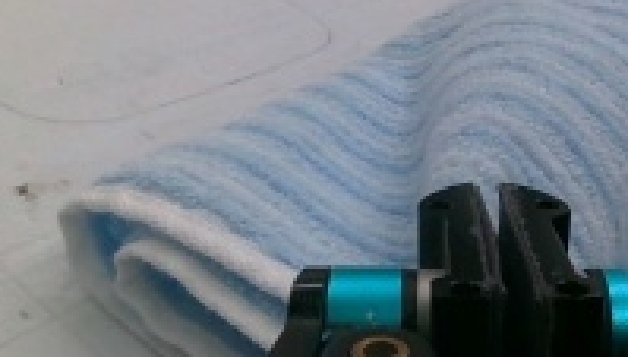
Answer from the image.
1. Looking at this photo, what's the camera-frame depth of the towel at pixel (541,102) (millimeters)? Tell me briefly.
172 mm from the camera.
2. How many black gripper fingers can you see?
There are two black gripper fingers in view.
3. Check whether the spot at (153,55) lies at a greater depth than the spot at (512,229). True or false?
true
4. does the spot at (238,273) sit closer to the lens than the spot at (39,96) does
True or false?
true
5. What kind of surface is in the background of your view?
It is a whitish surface with a thin, dark curved line and a few marks on it.
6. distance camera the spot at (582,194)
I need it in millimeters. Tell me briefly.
I'd estimate 160 mm.
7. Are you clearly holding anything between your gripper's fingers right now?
No, nothing can be seen between them.
